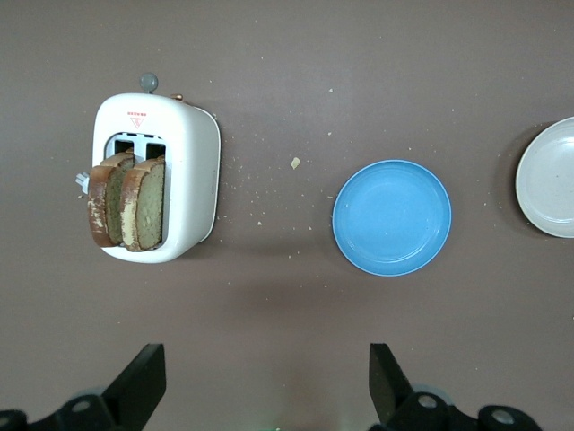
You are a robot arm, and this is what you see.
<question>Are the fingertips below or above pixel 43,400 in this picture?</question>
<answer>Above.</answer>
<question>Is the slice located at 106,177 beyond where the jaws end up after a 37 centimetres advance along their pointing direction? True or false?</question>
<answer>False.</answer>
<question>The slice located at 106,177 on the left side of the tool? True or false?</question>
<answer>True.</answer>
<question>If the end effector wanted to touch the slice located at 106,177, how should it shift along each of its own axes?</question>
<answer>Left 19.3 centimetres; up 8.9 centimetres; forward 22.6 centimetres.</answer>
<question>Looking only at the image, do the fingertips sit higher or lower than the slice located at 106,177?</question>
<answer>Lower.</answer>
